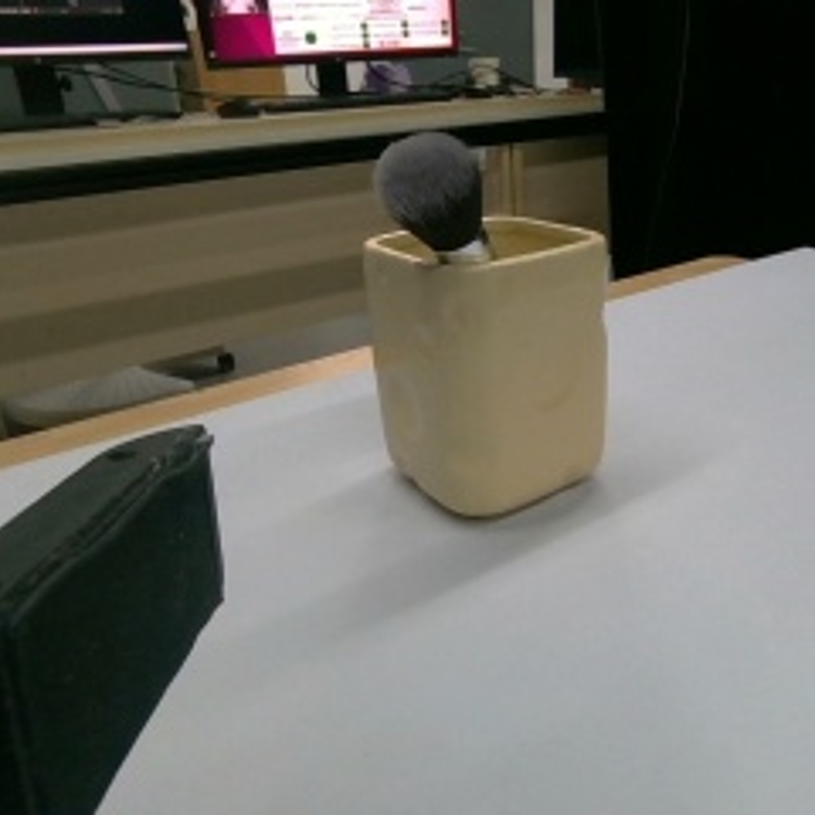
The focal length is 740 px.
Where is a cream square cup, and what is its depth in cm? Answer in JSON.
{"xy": [490, 365], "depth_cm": 28.1}
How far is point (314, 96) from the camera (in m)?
1.800
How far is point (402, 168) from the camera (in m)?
0.238
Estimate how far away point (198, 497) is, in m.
0.085
